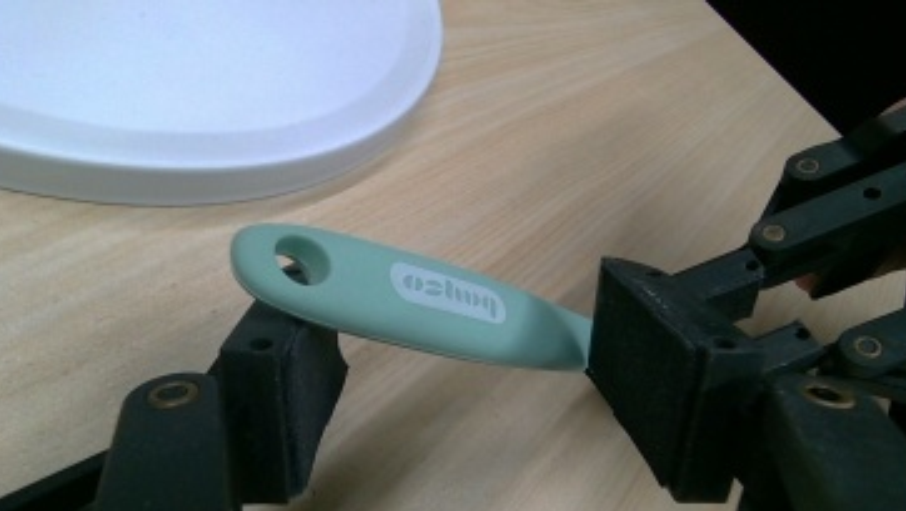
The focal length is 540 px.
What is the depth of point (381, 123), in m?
0.154
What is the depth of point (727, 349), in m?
0.073
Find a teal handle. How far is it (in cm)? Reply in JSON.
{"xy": [386, 294], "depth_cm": 8.2}
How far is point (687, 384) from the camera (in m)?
0.075
